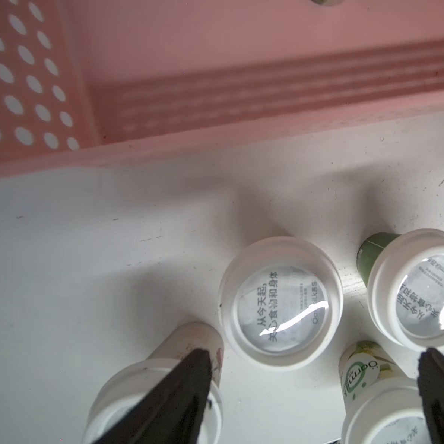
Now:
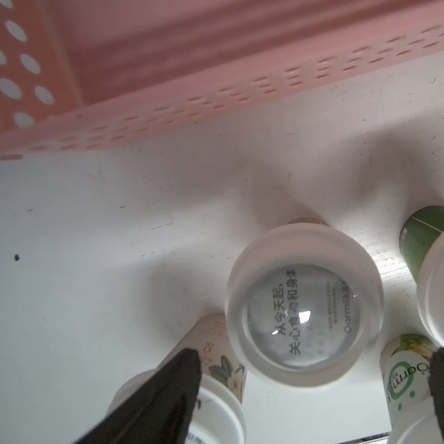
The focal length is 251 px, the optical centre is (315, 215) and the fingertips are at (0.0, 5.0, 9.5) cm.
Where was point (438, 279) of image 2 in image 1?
[380, 281]
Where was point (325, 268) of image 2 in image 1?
[302, 270]
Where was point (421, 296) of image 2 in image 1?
[370, 297]
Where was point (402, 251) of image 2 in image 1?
[358, 267]
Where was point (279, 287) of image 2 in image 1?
[262, 286]
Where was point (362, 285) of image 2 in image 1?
[328, 284]
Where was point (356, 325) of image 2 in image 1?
[321, 317]
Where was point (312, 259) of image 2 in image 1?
[291, 263]
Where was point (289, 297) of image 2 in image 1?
[270, 294]
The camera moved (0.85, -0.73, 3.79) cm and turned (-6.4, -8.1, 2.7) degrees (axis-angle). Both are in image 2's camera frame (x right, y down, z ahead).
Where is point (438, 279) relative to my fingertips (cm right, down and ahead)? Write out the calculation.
Same point in image 1: (380, 281)
Lens distortion: small
With the camera's turn undone = (380, 281) rotated by (6.4, 8.1, -2.7) degrees = (420, 250)
Parallax in y = 250 − 279 = -29 px
Pixels from centre = 250 − 215 = 35 px
Depth = (focal length × move down − pixels from centre × move ahead) ÷ parallax = (251 × (-0.73) − 35 × 3.79) ÷ (-29) = (-183.23 − 132.65) ÷ (-29) = -315.88 ÷ (-29) = 10.9 cm
Right of the camera ≈ 5.4 cm
Down from the camera ≈ 2.6 cm
From the fingertips = (right, down, depth) − fingertips = (5.4, 2.6, 10.9) − (0.0, 5.0, 9.5) = (5.4, -2.4, 1.4) cm
Would the fingertips close on that exact spot? no
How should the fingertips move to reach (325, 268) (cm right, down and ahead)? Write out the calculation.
Same point in image 1: (302, 270)
Lens distortion: small
With the camera's turn undone = (302, 270) rotated by (6.4, 8.1, -2.7) degrees = (339, 241)
Parallax in y = 241 − 268 = -27 px
Pixels from centre = 241 − 215 = 26 px
Depth = (focal length × move down − pixels from centre × move ahead) ÷ parallax = (251 × (-0.73) − 26 × 3.79) ÷ (-27) = (-183.23 − 98.54) ÷ (-27) = -281.77 ÷ (-27) = 10.4 cm
Right of the camera ≈ 0.4 cm
Down from the camera ≈ 2.0 cm
From the fingertips = (right, down, depth) − fingertips = (0.4, 2.0, 10.4) − (0.0, 5.0, 9.5) = (0.4, -3.0, 0.9) cm
Would the fingertips close on that exact spot? no
